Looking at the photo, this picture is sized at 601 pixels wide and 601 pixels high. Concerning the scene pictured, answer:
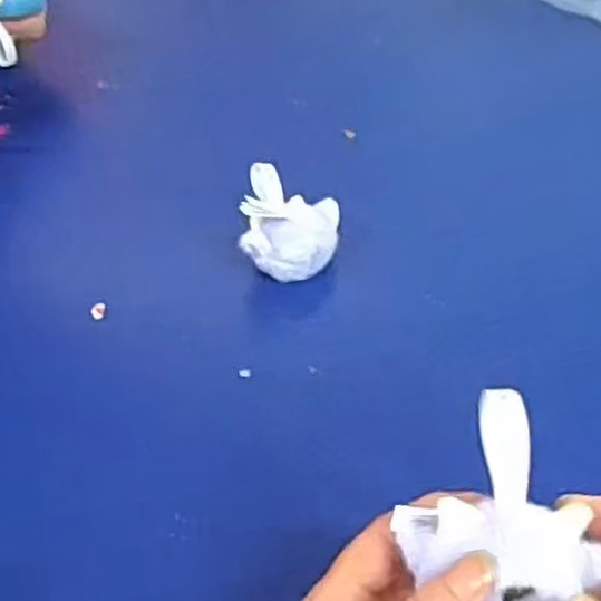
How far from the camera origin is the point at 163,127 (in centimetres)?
72.2

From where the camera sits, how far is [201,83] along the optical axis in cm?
79.1

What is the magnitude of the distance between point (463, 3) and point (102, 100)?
424 millimetres

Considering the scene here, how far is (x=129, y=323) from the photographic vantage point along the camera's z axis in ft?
1.691

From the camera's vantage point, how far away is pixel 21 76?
0.766m

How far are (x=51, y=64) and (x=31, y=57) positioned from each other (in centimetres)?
2.2

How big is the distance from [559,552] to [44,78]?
0.653 meters

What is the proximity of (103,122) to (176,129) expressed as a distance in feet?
0.205

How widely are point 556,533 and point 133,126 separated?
0.541 m

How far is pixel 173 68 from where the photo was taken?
2.633 ft

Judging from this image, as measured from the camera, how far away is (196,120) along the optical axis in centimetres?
73.8

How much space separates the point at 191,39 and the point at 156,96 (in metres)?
0.129

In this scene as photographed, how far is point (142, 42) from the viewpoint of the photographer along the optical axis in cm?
83.8

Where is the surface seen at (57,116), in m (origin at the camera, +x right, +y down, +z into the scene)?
(-0.208, -0.157, 0.715)

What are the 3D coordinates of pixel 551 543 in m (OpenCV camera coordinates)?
(0.089, 0.086, 0.285)

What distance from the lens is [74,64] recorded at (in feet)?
2.611

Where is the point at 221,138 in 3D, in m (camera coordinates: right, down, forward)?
(-0.068, -0.139, 0.714)

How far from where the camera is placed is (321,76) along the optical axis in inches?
32.45
